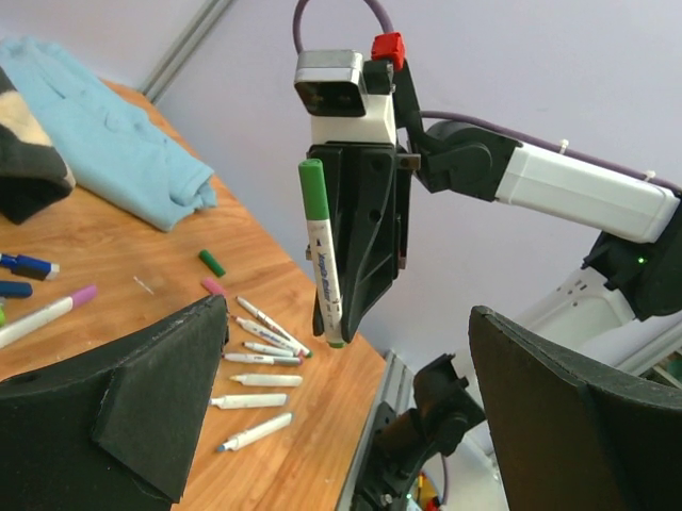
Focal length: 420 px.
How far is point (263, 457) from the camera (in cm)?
38.2
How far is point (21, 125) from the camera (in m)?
0.30
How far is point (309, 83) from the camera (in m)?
0.25
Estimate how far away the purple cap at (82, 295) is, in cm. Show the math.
True span ≈ 2.2 cm
Edge pixels: (72, 301), (96, 289)
Span in the image = √((96 − 72)² + (301 − 289)²) = 27 px
Distance = focal length × true span ÷ span in the image = 420 × 2.2 ÷ 27 = 34.2 cm
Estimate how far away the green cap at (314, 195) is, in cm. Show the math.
True span ≈ 3.1 cm
Edge pixels: (309, 159), (318, 220)
Span in the image = √((318 − 309)² + (220 − 159)²) = 62 px
Distance = focal length × true span ÷ span in the image = 420 × 3.1 ÷ 62 = 21.0 cm
